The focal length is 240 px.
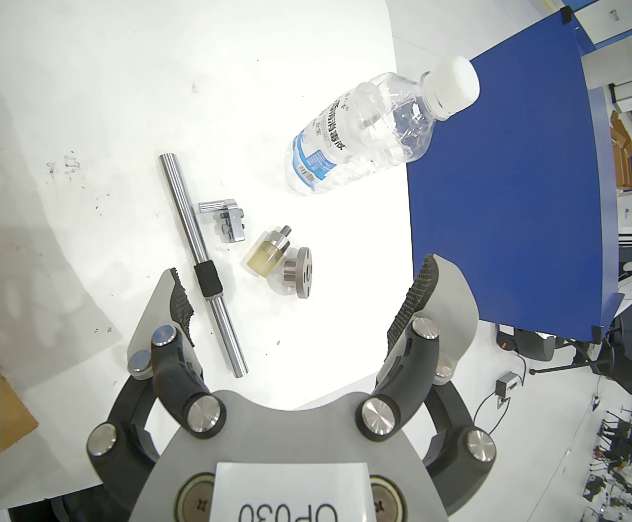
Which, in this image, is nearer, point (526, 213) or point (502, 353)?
point (526, 213)

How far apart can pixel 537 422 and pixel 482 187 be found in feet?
11.173

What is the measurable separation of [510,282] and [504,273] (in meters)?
0.024

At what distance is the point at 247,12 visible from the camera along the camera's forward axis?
250mm

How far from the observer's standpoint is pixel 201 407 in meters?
0.062

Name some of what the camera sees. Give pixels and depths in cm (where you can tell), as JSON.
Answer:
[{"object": "water bottle", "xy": [365, 133]}, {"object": "small clamp block", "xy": [227, 218], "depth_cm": 23.8}, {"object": "flanged fitting", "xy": [303, 273], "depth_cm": 24.2}, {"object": "steel rod", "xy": [188, 223], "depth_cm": 22.1}]

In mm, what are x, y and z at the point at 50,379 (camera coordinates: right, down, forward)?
(-206, 103, 187)

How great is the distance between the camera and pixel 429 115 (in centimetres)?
15.1

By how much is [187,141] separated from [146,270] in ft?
0.420

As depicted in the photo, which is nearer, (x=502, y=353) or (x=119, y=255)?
(x=119, y=255)

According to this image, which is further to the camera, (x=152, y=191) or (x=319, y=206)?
(x=319, y=206)

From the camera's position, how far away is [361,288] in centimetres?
33.3

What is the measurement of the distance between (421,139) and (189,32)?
0.250 m

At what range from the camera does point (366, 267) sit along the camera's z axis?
0.336 m

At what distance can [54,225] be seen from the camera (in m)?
0.186

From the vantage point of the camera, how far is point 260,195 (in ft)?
0.865

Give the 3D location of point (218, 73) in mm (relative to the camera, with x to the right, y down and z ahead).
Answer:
(-84, -190, 240)

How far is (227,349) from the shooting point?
244 mm
